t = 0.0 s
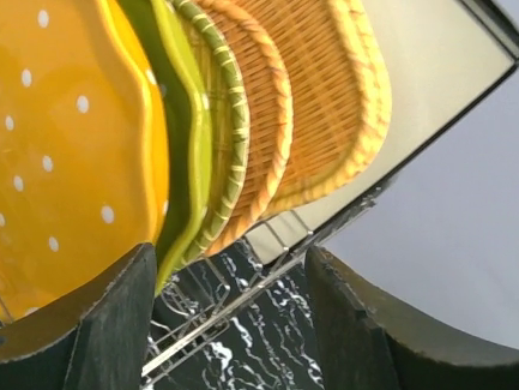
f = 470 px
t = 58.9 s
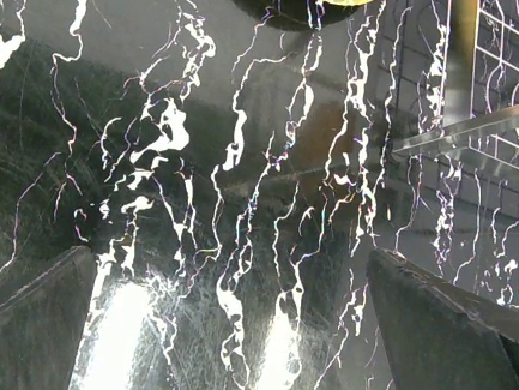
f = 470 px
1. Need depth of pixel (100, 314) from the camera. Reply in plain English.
I'd say 31.7 cm.
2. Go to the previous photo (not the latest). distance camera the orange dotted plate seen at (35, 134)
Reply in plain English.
Close to 22.3 cm.
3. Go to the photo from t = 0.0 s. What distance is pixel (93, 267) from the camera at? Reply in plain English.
About 22.0 cm from the camera.
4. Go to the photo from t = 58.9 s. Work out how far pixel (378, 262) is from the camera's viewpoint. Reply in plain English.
About 14.3 cm from the camera.
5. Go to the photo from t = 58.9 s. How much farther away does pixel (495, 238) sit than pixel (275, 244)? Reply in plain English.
The gap is 13.0 cm.
